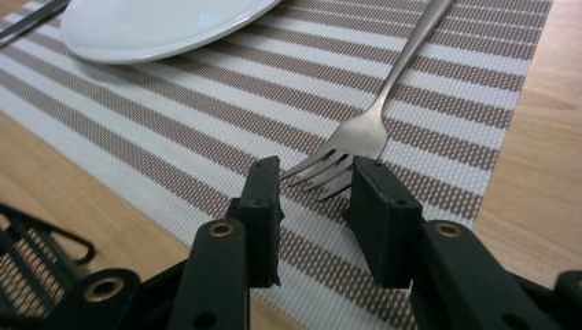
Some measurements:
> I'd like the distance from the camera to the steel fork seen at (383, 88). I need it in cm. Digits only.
14.4
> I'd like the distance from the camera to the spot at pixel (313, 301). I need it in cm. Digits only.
10.2
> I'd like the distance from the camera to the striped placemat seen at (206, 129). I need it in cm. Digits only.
15.8
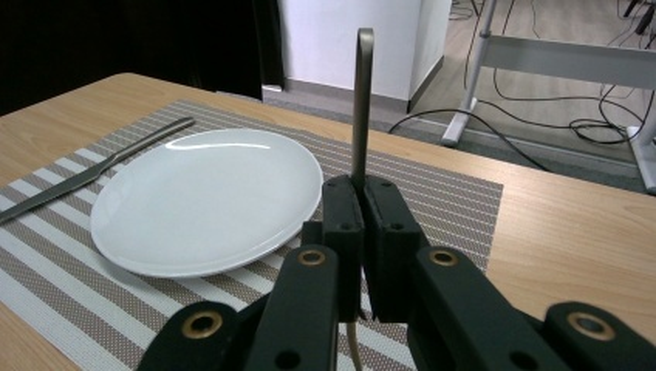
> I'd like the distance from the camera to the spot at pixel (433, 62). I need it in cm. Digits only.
198.8
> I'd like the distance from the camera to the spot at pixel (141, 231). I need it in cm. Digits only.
27.9
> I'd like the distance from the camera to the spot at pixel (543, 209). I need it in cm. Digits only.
29.9
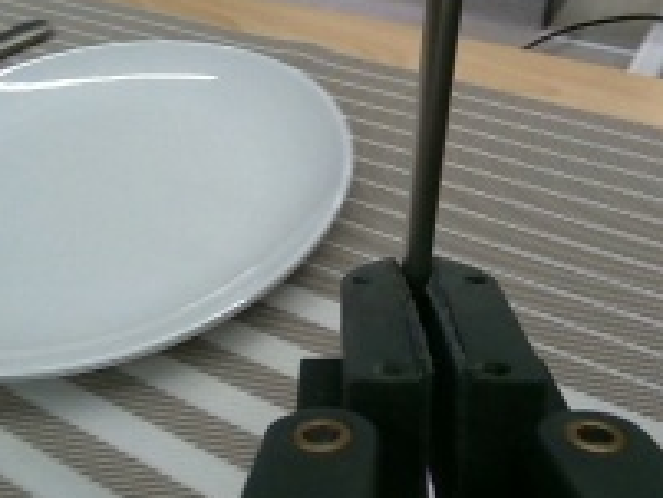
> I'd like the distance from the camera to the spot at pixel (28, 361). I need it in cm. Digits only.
21.3
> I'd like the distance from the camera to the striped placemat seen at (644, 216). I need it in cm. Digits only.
26.5
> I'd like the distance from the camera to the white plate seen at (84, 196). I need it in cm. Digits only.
29.1
